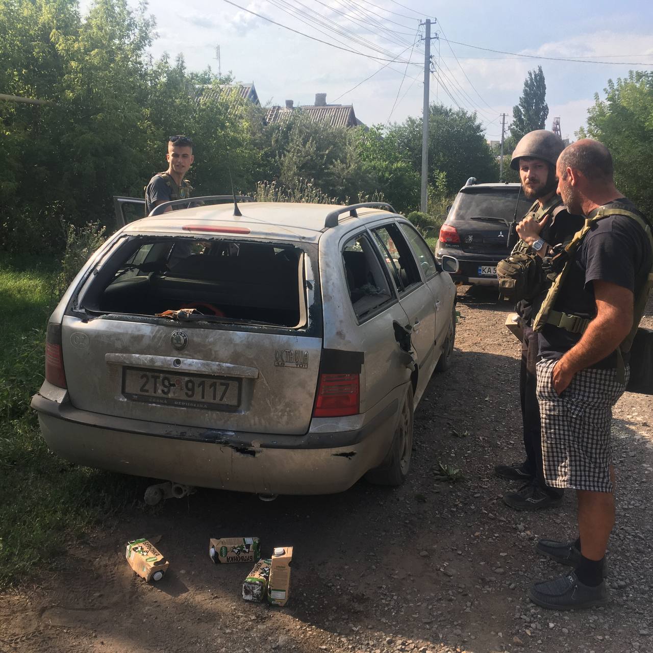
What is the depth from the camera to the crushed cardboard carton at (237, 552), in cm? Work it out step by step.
Edges: (208, 551), (259, 549)
True size across the line of sight ≈ 25.3 cm
Apparent size = √((259 - 208)² + (551 - 549)²) = 51 px
Focal length ≈ 630 px
Distance from the camera = focal length × true size / apparent size = 630 × 25.3 / 51 = 312.5 cm
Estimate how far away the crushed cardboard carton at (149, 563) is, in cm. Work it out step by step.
Edges: (128, 542), (162, 578)
True size across the line of sight ≈ 23.3 cm
Apparent size = √((162 - 128)² + (578 - 542)²) = 50 px
Distance from the camera = focal length × true size / apparent size = 630 × 23.3 / 50 = 293.6 cm
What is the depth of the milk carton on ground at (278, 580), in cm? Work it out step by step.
Edges: (282, 547), (277, 606)
True size across the line of sight ≈ 26.3 cm
Apparent size = √((282 - 277)² + (606 - 547)²) = 59 px
Distance from the camera = focal length × true size / apparent size = 630 × 26.3 / 59 = 280.8 cm
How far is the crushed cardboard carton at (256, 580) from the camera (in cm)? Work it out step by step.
Edges: (261, 559), (255, 603)
True size across the line of sight ≈ 19.8 cm
Apparent size = √((261 - 255)² + (603 - 559)²) = 44 px
Distance from the camera = focal length × true size / apparent size = 630 × 19.8 / 44 = 283.5 cm
